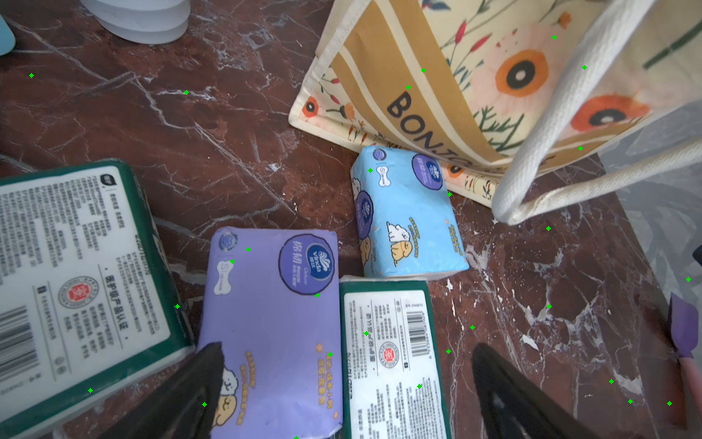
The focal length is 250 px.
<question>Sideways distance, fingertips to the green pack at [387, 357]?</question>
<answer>Right 2.9 cm.</answer>
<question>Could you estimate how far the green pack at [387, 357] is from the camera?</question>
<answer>Around 19.1 cm.</answer>
